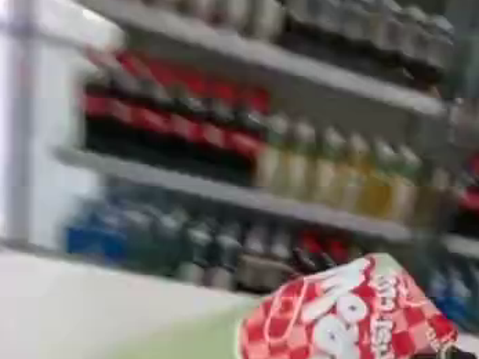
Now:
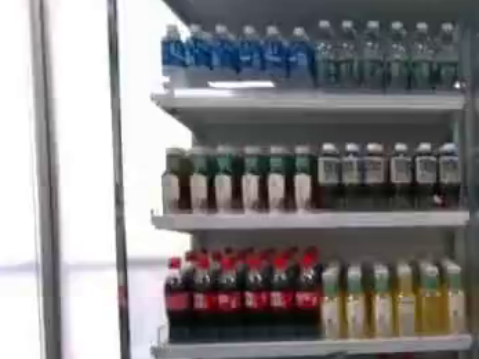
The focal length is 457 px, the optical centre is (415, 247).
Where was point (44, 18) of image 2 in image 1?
out of view
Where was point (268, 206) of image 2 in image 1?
[224, 22]
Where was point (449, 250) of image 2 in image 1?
[405, 135]
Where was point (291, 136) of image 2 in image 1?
out of view
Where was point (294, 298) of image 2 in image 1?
[233, 139]
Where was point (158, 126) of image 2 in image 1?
out of view
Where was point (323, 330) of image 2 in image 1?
[257, 180]
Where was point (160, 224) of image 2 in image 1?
[85, 1]
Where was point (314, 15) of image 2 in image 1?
out of view
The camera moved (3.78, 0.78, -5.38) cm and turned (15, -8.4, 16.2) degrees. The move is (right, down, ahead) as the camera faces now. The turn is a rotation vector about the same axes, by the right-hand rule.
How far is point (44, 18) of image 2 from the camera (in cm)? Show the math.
Match in image 1: out of view, so can't triangulate
Estimated depth ~ 175.5 cm
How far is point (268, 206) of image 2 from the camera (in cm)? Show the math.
Match in image 1: (224, 22)
Lens distortion: small
Corrected for the turn = (224, 22) rotated by (-15, 8.4, -16.2) degrees = (277, 207)
Shift in x = 277 - 268 = 9 px, too small to triangulate
Estimated depth ~ 131.7 cm
